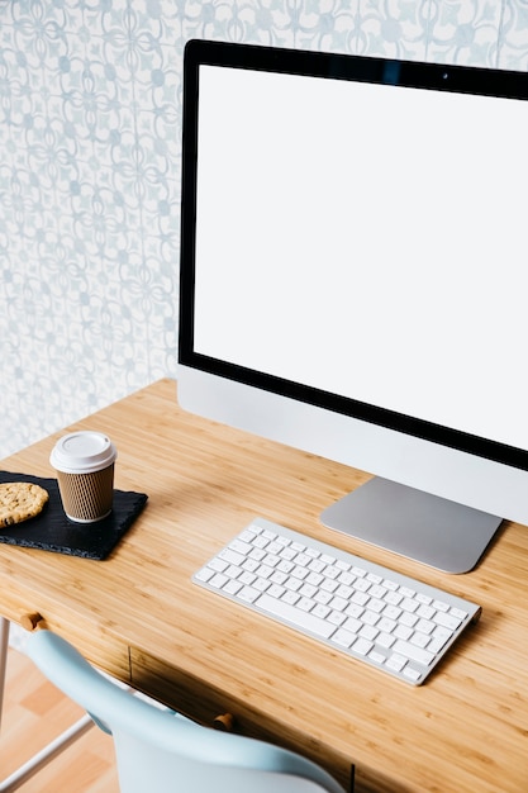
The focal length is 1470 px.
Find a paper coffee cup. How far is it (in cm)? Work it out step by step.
Pixel: (85, 475)
Endpoints: (81, 432), (89, 522)
Size in the image = √((89 - 81)² + (522 - 432)²) = 90 px
Actual size ≈ 9.9 cm
Depth = focal length × actual size / size in the image = 1470 × 9.9 / 90 = 161.7 cm
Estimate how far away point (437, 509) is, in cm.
165.7
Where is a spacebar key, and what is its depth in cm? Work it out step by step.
Pixel: (295, 616)
Endpoints: (255, 601), (332, 632)
Size in the image = √((332 - 255)² + (632 - 601)²) = 83 px
Actual size ≈ 8.4 cm
Depth = focal length × actual size / size in the image = 1470 × 8.4 / 83 = 148.8 cm
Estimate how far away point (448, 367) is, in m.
1.510
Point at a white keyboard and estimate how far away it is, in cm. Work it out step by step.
Pixel: (339, 599)
Endpoints: (218, 554), (453, 640)
Size in the image = √((453 - 218)² + (640 - 554)²) = 250 px
Actual size ≈ 25.6 cm
Depth = focal length × actual size / size in the image = 1470 × 25.6 / 250 = 150.5 cm
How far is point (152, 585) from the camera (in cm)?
153.1
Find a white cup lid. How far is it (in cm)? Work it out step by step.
Pixel: (82, 452)
Endpoints: (50, 457), (114, 449)
Size in the image = √((114 - 50)² + (457 - 449)²) = 64 px
Actual size ≈ 7.1 cm
Depth = focal length × actual size / size in the image = 1470 × 7.1 / 64 = 163.1 cm
